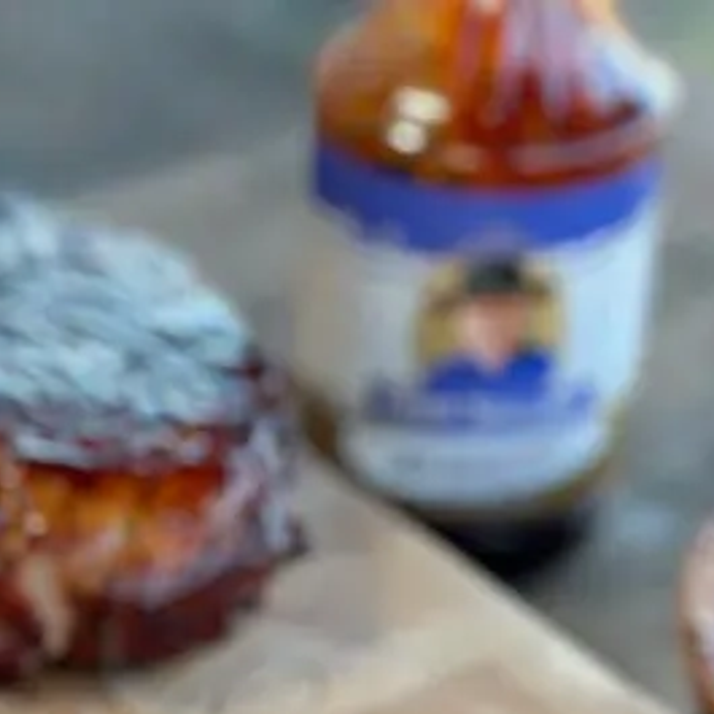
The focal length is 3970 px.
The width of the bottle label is 0.075 m.
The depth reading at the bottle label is 0.926 m.
